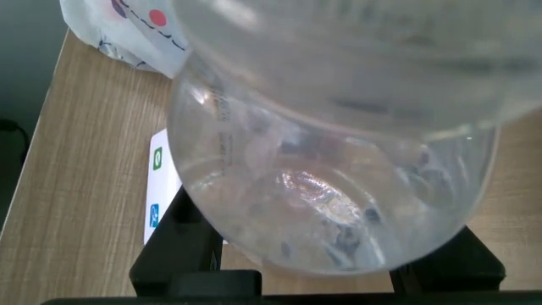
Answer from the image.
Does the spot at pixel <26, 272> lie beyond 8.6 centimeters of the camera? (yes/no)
yes
